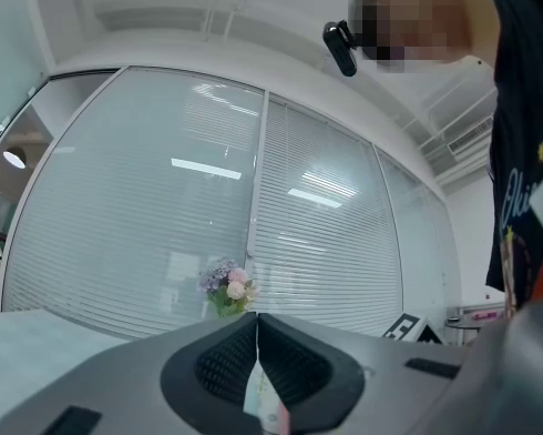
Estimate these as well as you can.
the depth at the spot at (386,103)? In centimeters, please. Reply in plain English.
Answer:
212.2 cm from the camera.
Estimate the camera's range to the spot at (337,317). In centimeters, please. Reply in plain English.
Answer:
The spot at (337,317) sits about 70.3 cm away.
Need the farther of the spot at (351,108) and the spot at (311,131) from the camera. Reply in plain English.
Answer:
The spot at (351,108) sits farther back.
